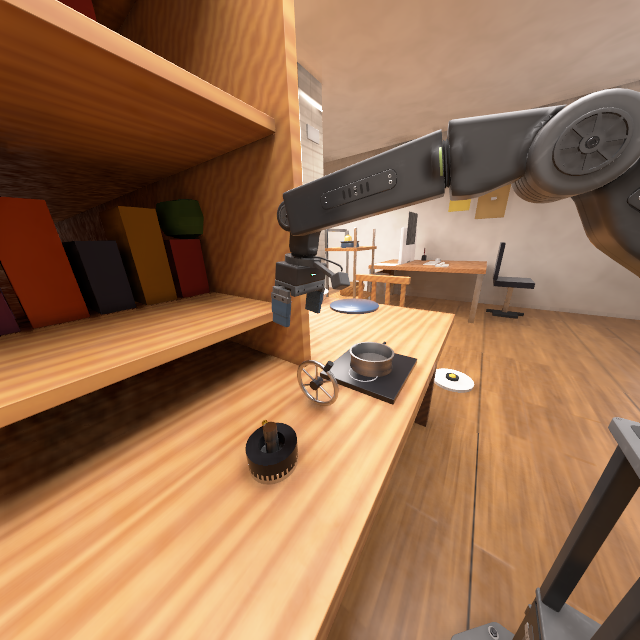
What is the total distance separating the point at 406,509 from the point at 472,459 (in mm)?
515

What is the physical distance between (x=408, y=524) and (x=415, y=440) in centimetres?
47.7

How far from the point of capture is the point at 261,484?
41.3 centimetres

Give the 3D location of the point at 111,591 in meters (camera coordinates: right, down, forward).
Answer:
(-0.270, 0.351, 0.290)

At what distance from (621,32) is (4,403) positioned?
14.584 ft

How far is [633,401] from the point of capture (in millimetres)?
1649

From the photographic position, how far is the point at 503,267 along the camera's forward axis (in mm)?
3833

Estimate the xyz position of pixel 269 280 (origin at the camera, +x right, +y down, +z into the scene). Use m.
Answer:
(-0.172, -0.135, 0.766)

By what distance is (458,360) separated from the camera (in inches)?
89.20

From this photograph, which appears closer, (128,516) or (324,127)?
(128,516)

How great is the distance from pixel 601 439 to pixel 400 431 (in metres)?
1.790

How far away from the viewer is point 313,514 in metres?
0.365

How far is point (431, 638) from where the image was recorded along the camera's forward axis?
70.0 cm

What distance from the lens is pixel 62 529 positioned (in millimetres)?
356

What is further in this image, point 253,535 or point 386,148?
point 386,148

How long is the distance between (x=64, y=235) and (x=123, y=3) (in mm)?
2669

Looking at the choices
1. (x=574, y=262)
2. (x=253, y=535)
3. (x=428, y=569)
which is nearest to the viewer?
(x=253, y=535)

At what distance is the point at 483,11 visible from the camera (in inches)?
69.83

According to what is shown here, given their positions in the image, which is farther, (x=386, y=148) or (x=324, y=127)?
(x=386, y=148)

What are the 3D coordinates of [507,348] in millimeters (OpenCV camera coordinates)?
(2067, 314, 2475)

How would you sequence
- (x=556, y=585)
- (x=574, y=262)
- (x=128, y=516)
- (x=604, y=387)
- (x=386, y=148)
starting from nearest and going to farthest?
(x=128, y=516) < (x=556, y=585) < (x=604, y=387) < (x=574, y=262) < (x=386, y=148)

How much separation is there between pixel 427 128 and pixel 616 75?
1.986m

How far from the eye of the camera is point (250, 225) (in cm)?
74.2
